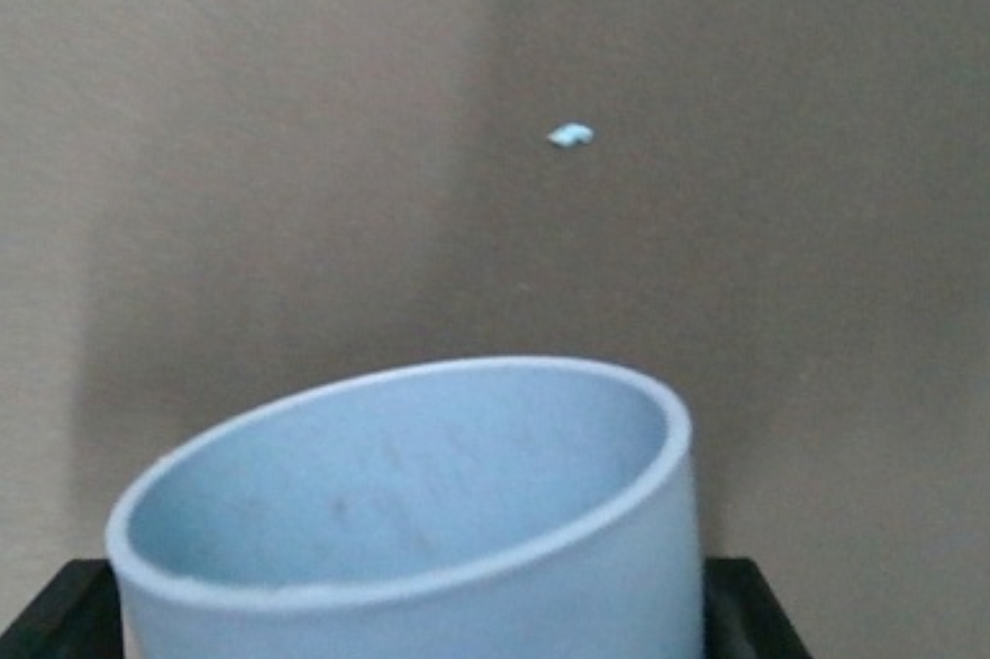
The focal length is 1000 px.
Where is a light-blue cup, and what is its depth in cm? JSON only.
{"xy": [414, 585], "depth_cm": 10.6}
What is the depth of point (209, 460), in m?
0.154
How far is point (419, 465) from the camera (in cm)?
16.4
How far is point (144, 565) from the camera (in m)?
0.122
